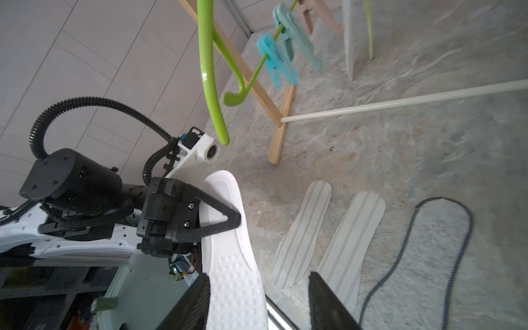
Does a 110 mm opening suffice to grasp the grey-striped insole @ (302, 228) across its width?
Yep

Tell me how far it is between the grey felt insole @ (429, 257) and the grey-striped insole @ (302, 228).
193 mm

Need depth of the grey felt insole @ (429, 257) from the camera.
264 mm

